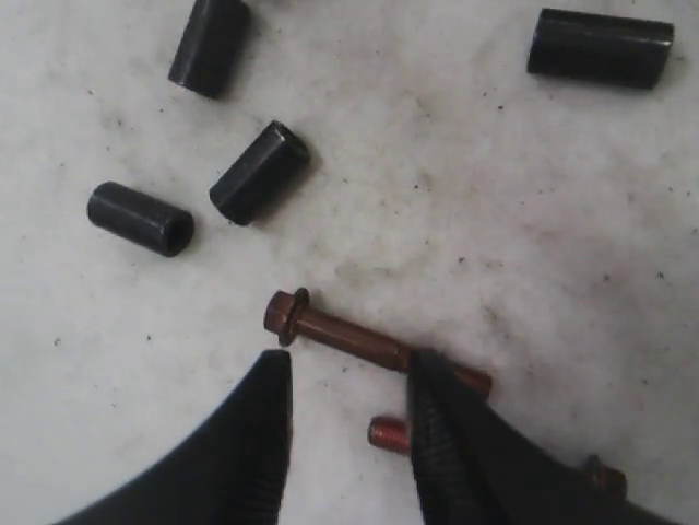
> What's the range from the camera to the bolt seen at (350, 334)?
The bolt seen at (350, 334) sits about 17.2 centimeters away.
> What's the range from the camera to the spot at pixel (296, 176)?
The spot at pixel (296, 176) sits about 18.2 centimeters away.
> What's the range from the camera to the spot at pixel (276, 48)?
The spot at pixel (276, 48) sits about 18.7 centimeters away.
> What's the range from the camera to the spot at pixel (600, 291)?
The spot at pixel (600, 291) sits about 15.8 centimeters away.
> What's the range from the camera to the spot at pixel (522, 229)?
The spot at pixel (522, 229) sits about 16.4 centimeters away.
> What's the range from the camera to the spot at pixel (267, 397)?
The spot at pixel (267, 397) sits about 9.2 centimeters away.
